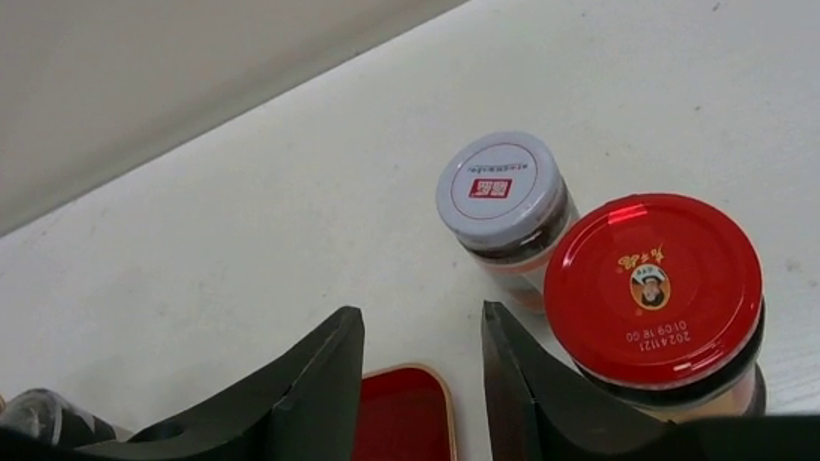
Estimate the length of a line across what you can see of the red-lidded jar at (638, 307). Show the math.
Physical span ≈ 6.3 cm
Opposite edges: (547, 309), (763, 306)
Span in pixels = √((763 - 547)² + (309 - 306)²) = 216 px
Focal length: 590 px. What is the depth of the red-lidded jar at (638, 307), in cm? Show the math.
Depth = focal length · physical span / span in pixels = 590 · 6.3 / 216 = 17.2 cm
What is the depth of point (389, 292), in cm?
40.3
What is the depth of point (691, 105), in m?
0.37
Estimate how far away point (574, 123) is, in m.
0.41
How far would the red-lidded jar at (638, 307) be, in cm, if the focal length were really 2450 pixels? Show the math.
Depth = focal length · physical span / span in pixels = 2450 · 6.3 / 216 = 71.5 cm
